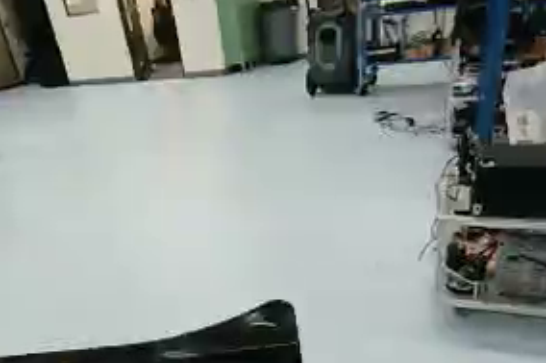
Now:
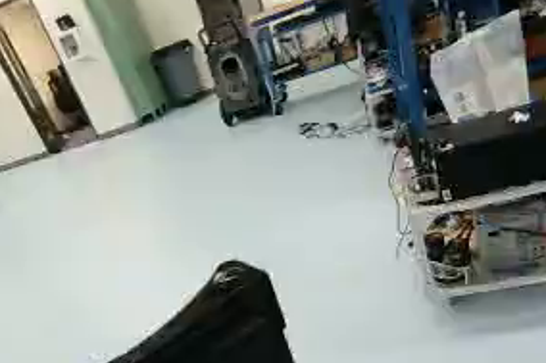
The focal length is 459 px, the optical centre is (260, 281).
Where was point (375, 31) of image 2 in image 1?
[478, 35]
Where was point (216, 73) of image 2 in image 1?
[312, 40]
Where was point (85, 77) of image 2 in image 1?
[187, 13]
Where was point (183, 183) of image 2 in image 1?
[250, 139]
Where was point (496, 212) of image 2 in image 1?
[521, 238]
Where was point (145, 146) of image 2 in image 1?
[226, 95]
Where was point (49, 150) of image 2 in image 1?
[136, 76]
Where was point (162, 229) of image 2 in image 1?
[217, 177]
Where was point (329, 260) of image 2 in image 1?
[359, 245]
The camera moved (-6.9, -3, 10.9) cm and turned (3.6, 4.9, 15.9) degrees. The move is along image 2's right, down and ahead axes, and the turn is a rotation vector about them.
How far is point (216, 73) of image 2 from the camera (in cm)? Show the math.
Match in image 1: (312, 40)
Lens distortion: small
Corrected for the turn = (312, 40) rotated by (-3.6, -4.9, -15.9) degrees = (210, 76)
Disparity in x = 210 - 216 = -6 px, too small to triangulate
Depth by eye ≈ 439.6 cm
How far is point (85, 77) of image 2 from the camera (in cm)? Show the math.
Match in image 1: (187, 13)
Lens distortion: small
Corrected for the turn = (187, 13) rotated by (-3.6, -4.9, -15.9) degrees = (83, 79)
Disparity in x = 83 - 85 = -2 px, too small to triangulate
Depth by eye ≈ 656.2 cm
